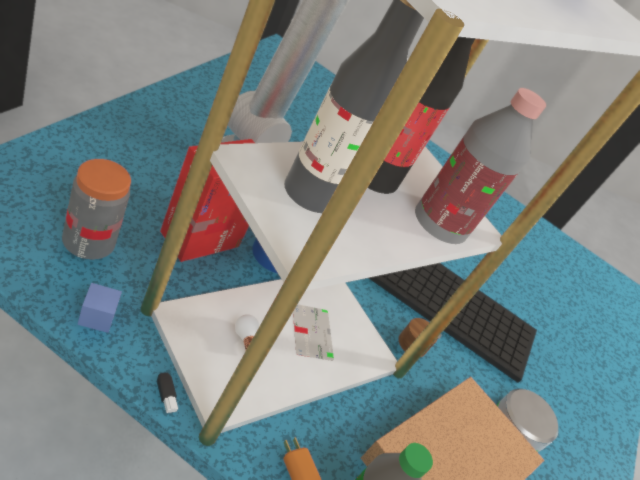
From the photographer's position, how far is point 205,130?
0.63 metres

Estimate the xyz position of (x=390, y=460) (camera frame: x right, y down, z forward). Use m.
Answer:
(0.070, 0.218, 0.645)

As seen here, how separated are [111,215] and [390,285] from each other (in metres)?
0.44

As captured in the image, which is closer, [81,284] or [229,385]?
[229,385]

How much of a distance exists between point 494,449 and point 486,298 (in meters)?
0.31

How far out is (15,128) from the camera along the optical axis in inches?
82.26

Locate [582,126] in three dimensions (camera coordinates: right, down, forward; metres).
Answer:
(1.336, -0.578, 3.326)

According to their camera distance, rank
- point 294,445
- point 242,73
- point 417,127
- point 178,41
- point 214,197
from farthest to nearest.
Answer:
1. point 178,41
2. point 214,197
3. point 294,445
4. point 417,127
5. point 242,73

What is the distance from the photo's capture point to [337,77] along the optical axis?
569 mm

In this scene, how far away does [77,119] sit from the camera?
1.01m

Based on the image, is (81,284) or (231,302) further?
(231,302)

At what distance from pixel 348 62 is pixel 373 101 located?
0.132 feet

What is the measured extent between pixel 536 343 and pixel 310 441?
1.585 ft

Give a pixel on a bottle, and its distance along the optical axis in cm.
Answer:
(480, 169), 63.4 cm

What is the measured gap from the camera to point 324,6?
35.21 inches

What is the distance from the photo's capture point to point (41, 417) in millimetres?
1485

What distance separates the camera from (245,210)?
0.61 meters

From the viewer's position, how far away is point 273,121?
0.99 m

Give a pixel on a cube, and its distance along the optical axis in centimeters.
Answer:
(99,307), 74.9 centimeters
